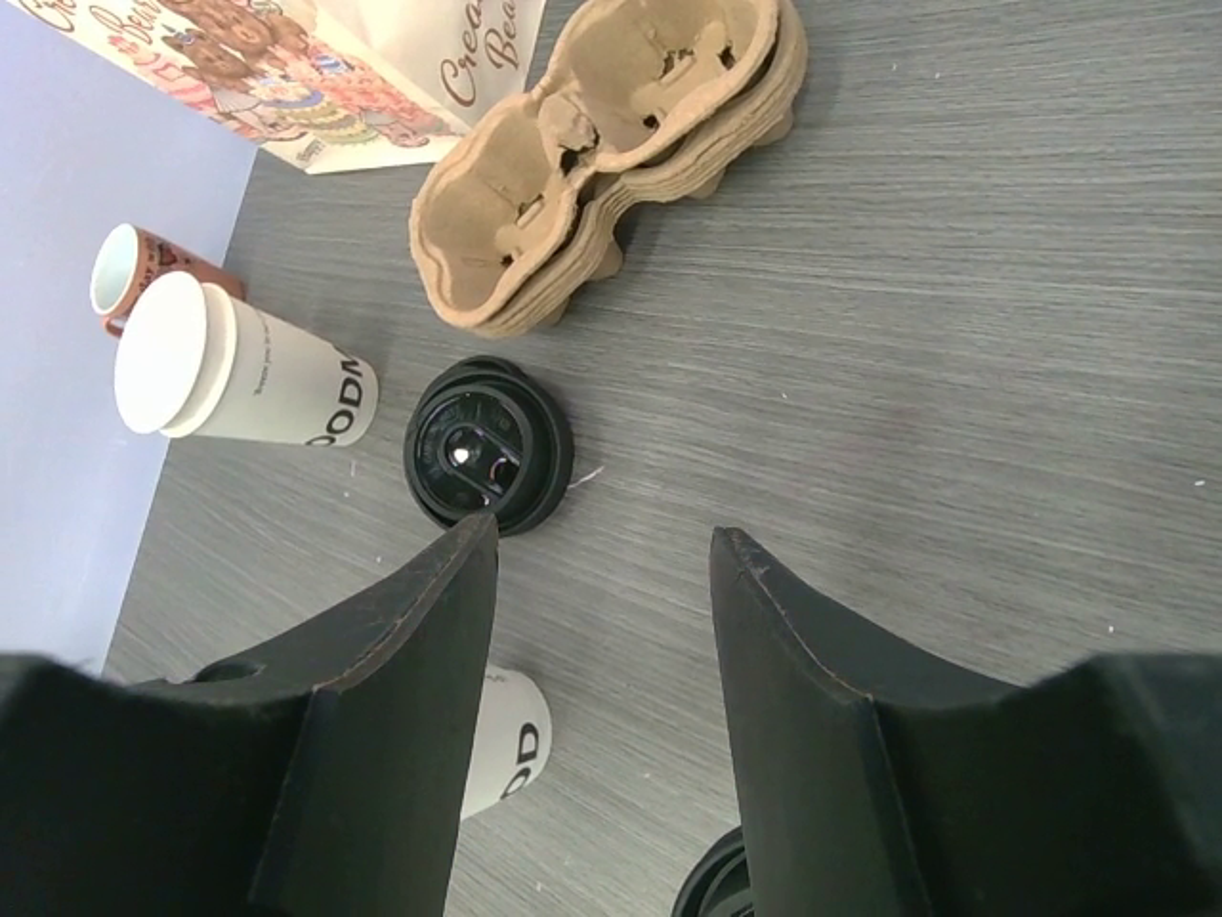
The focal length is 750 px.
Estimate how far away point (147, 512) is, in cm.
63.2
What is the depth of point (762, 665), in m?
0.098
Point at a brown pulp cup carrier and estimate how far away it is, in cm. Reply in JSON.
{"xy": [655, 90], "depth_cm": 36.7}
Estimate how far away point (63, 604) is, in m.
0.660
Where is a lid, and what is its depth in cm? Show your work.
Location: (163, 342)
Edge pixels: (137, 432), (183, 274)
Apparent size = sqrt((183 - 137)**2 + (432 - 274)**2) = 165 px
Actual size ~ 8.9 cm
Distance = focal length * actual size / apparent size = 750 * 8.9 / 165 = 40.5 cm
